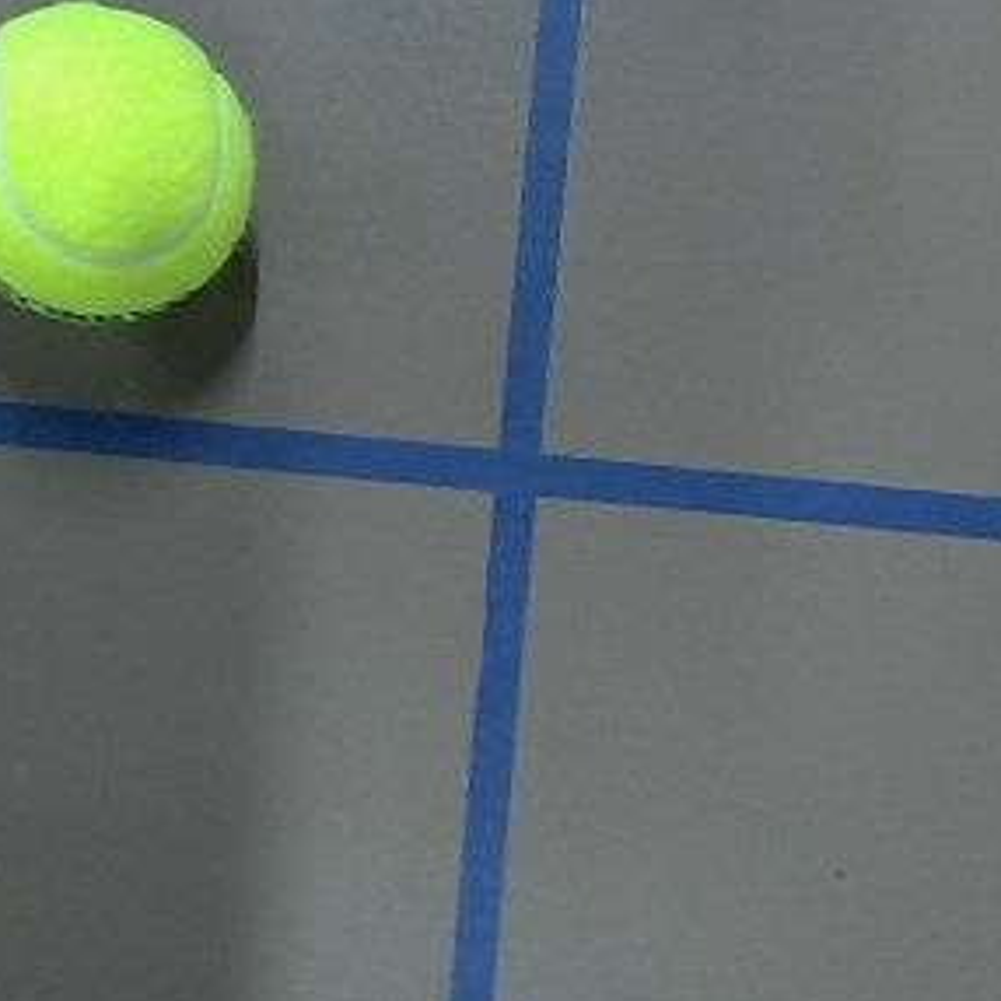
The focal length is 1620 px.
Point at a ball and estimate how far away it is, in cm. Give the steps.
Position in the image: (89, 148)
Edge pixels: (91, 5), (91, 320)
Size in pixels = 320 − 5 = 315 px
Real size ≈ 6.5 cm
Distance from the camera = focal length × real size ÷ size in pixels = 1620 × 6.5 ÷ 315 = 33.4 cm
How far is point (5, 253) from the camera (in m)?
0.328
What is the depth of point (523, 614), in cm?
37.7
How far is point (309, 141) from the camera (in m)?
0.386
